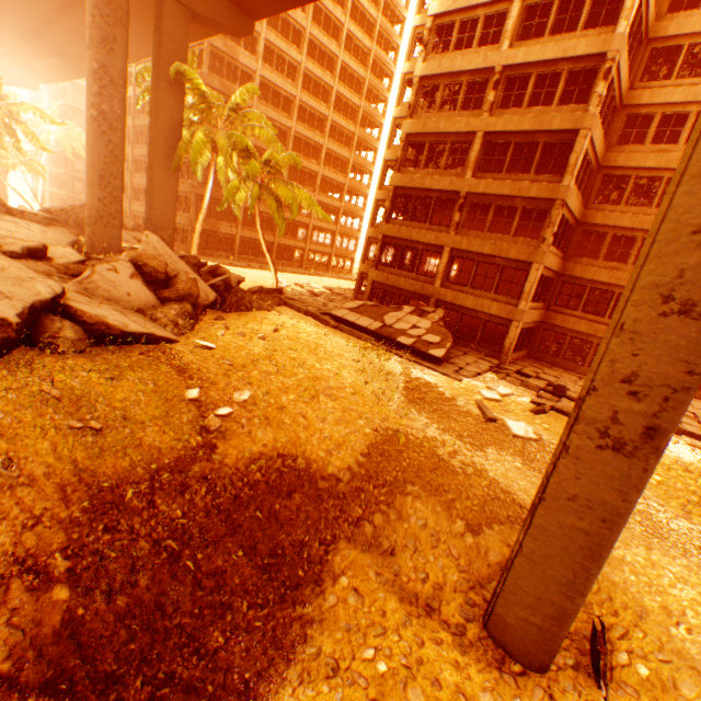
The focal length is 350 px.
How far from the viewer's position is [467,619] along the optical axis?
691cm

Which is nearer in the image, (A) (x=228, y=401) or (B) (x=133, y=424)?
(B) (x=133, y=424)

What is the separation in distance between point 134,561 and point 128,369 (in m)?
3.86

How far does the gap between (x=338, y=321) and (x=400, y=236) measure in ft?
22.8

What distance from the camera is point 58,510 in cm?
514

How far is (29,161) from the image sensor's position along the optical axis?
38344 millimetres

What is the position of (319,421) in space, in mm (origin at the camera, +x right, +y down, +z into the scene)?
(-821, 1858, 9219)

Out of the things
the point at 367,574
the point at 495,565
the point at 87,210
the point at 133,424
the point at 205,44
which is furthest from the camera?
the point at 205,44

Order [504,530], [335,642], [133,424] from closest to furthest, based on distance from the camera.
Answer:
[335,642] → [133,424] → [504,530]

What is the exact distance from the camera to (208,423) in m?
7.57

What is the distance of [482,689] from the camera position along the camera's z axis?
5.77 m

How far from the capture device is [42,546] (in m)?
4.81

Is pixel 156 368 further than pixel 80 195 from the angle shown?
No

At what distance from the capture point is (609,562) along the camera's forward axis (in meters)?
7.85

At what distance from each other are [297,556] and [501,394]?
10819mm

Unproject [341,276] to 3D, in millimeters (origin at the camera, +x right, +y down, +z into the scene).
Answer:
(-1238, -9835, 46625)

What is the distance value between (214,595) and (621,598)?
807cm

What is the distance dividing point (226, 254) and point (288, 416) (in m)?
32.9

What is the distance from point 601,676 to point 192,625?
693 centimetres

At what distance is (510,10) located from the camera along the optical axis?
687 inches

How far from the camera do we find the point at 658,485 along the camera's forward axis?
10641 millimetres

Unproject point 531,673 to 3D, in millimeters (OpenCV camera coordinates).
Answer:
(3192, 5680, 6172)

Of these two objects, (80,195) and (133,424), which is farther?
(80,195)
